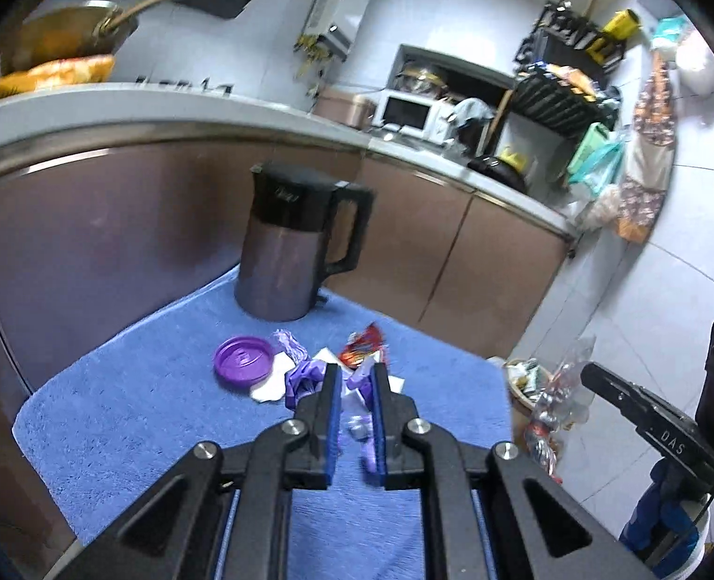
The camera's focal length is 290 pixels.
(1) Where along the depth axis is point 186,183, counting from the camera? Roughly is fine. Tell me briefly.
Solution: The z-distance from the camera to point 186,183 is 36 centimetres.
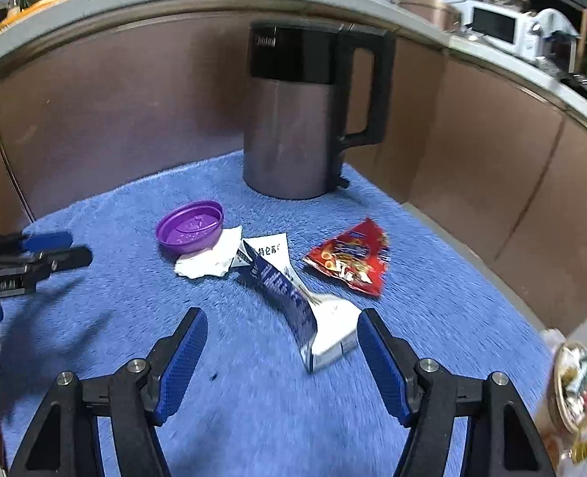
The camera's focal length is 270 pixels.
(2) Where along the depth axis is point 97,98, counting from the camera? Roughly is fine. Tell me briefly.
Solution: The z-distance from the camera to point 97,98 is 27 centimetres.
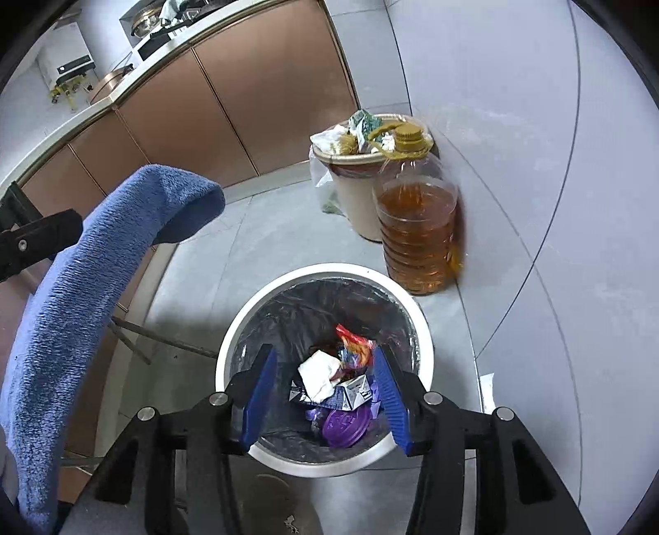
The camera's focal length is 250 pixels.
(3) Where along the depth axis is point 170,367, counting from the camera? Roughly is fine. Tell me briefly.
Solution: The z-distance from the camera to point 170,367 is 63 centimetres.
